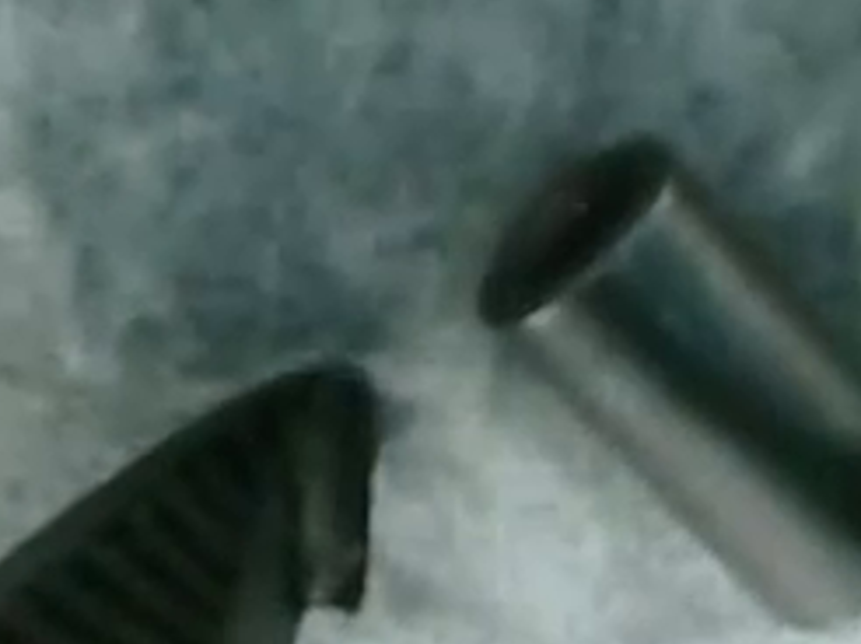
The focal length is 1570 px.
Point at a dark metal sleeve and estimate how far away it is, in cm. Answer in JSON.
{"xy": [719, 432], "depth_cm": 11.0}
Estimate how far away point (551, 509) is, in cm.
12.5
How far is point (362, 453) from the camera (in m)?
0.114
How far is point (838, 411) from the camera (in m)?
0.113
